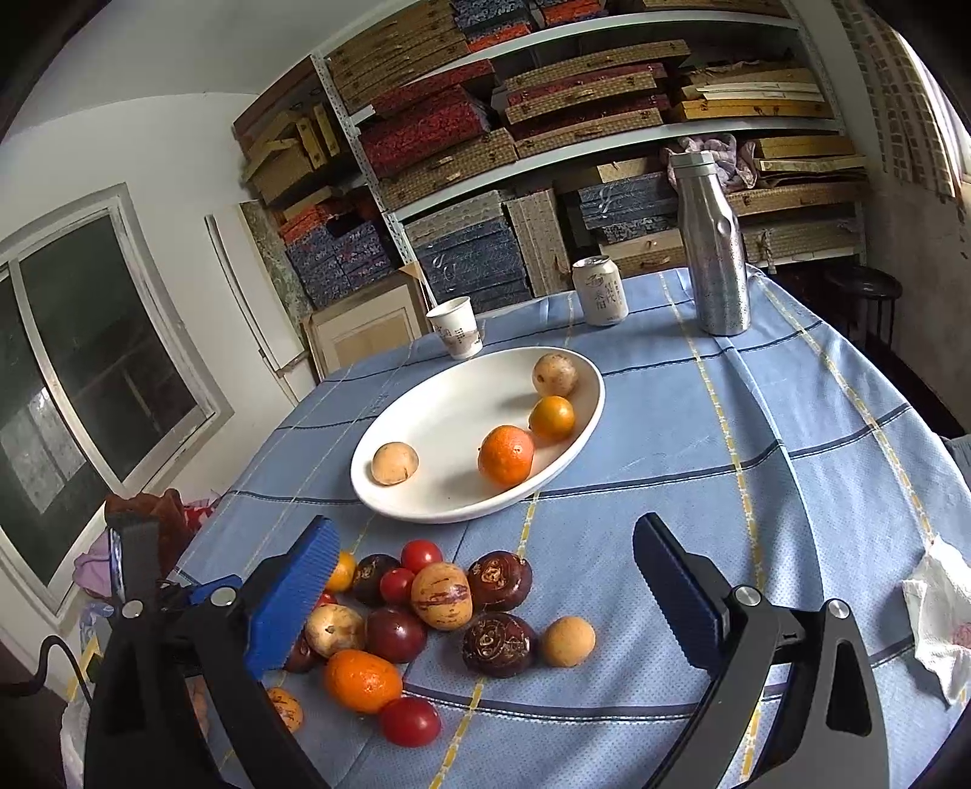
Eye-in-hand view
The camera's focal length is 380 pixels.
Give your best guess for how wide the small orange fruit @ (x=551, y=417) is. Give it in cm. 3.9cm
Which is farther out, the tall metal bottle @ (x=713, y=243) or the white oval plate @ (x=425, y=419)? The white oval plate
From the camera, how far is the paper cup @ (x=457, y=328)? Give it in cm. 55.5cm
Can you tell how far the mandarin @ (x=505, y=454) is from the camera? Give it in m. 0.268m
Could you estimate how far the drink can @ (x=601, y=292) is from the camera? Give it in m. 0.459m
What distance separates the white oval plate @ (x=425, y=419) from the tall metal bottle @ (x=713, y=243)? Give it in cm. 38.3cm
